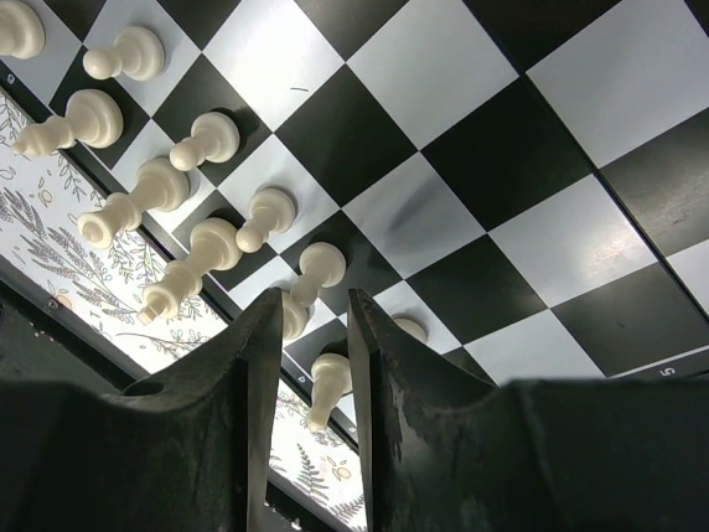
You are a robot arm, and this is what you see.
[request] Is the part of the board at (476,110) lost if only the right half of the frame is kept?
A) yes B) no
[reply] B
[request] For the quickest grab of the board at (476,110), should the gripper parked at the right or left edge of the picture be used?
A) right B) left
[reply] A
